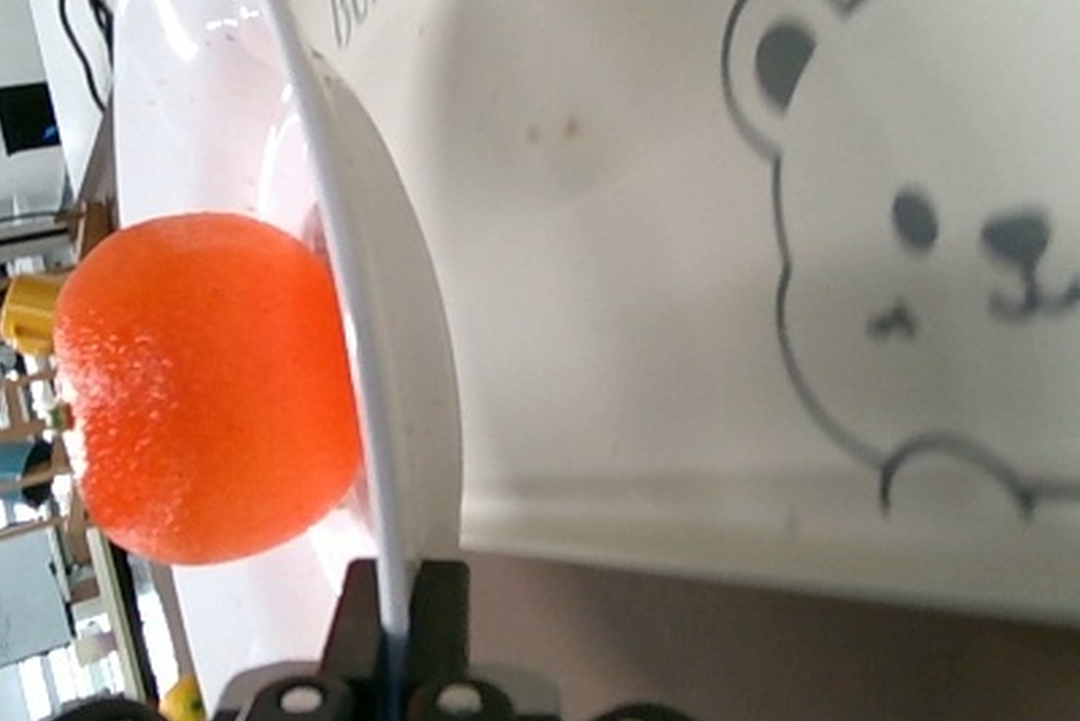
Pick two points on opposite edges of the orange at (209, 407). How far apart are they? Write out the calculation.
True size ~ 6.6 cm
Opposite edges: (178, 218), (234, 556)
Size in pixels = sqrt((234 - 178)**2 + (556 - 218)**2) = 343 px
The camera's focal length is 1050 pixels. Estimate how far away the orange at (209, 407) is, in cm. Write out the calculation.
Distance from the camera = focal length * true size / size in pixels = 1050 * 6.6 / 343 = 20.2 cm
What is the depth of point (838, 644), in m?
0.21
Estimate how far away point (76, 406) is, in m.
0.19
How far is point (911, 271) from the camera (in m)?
0.18
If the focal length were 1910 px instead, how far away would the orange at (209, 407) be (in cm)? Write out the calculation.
Distance from the camera = focal length * true size / size in pixels = 1910 * 6.6 / 343 = 36.8 cm
